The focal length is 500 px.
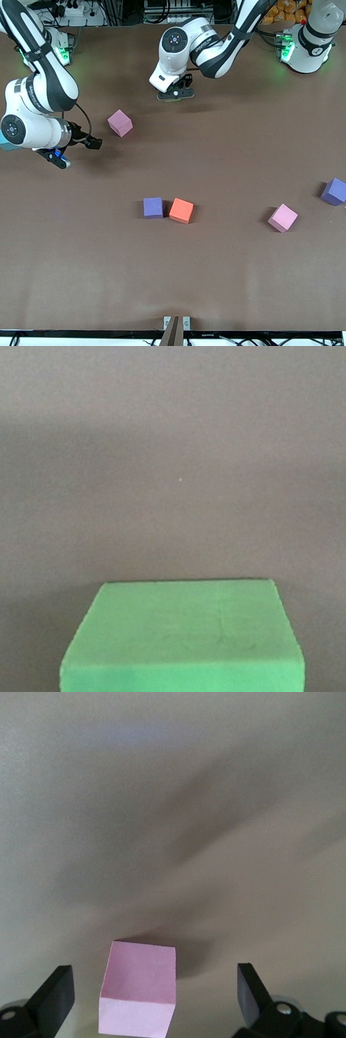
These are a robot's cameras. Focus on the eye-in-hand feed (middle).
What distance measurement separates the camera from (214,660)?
117mm

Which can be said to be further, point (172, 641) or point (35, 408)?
point (35, 408)

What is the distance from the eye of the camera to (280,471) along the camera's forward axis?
0.158 metres

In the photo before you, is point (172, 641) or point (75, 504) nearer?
point (172, 641)

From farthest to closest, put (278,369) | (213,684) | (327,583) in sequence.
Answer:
(327,583) > (278,369) > (213,684)

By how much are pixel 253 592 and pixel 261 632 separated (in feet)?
0.094

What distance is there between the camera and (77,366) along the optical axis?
0.152m

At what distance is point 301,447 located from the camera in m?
0.156

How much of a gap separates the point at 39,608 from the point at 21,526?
3.1 centimetres

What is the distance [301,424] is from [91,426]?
0.214 feet

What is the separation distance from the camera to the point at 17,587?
178 millimetres

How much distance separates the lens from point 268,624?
0.442 feet

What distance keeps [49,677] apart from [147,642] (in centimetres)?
8.0

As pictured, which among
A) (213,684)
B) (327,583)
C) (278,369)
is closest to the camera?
(213,684)

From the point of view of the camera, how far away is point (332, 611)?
0.174m

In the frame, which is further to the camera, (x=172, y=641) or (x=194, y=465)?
(x=194, y=465)

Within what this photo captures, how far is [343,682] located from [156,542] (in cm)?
9.1

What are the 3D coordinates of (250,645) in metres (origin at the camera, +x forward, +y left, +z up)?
(0.124, -0.020, -0.032)

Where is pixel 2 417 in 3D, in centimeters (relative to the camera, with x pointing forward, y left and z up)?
(15.9, 5.2, 3.1)

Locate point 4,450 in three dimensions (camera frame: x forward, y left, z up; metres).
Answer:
(0.162, 0.053, 0.021)

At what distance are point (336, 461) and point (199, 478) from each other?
0.044m

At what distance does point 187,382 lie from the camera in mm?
152

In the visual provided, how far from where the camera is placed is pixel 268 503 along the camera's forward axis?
0.532 feet
